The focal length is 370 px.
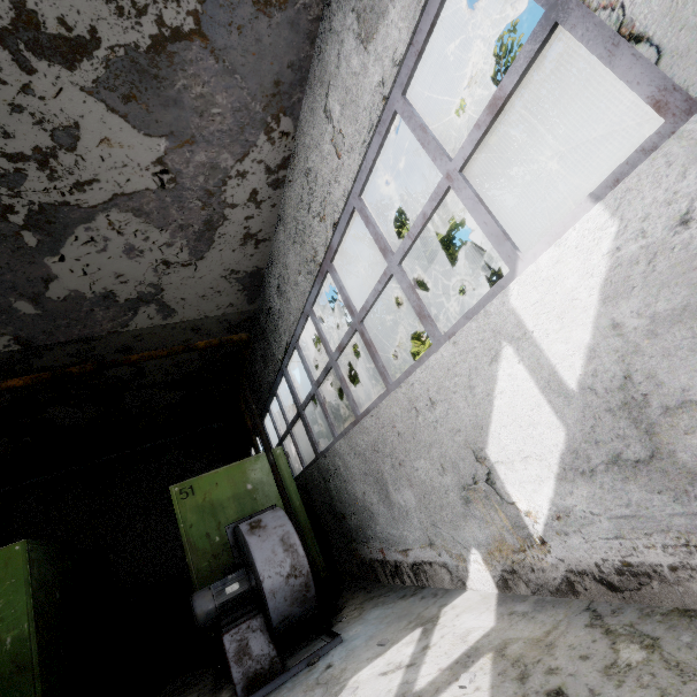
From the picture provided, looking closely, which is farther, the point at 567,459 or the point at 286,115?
the point at 286,115

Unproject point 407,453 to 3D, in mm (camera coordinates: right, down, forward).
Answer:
(830, 1469, 5144)

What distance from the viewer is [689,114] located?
6.65ft

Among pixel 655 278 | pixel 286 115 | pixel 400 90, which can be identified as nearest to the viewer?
pixel 655 278

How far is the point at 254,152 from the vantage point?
5.91 meters

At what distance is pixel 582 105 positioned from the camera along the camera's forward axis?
5759 millimetres

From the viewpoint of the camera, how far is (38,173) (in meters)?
4.89

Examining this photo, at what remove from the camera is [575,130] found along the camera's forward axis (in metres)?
6.73

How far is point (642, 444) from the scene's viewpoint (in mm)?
2559

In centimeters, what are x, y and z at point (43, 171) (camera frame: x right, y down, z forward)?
(-405, -234, 490)

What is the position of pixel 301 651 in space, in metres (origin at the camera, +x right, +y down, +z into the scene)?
(-0.67, 4.34, 5.30)

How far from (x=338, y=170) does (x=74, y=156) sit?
11.5 ft

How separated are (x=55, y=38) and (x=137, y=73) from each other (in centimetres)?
76

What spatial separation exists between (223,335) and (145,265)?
3.62m

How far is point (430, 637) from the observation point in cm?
388

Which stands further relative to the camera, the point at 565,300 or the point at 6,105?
the point at 6,105

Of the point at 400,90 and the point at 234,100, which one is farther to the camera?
the point at 234,100

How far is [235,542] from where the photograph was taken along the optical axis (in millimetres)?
6196

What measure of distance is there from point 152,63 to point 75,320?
5.31 m

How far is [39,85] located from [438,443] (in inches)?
242

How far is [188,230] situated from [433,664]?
7087 mm

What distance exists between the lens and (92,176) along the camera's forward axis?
5211 millimetres

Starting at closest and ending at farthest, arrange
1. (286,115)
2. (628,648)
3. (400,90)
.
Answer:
1. (628,648)
2. (400,90)
3. (286,115)
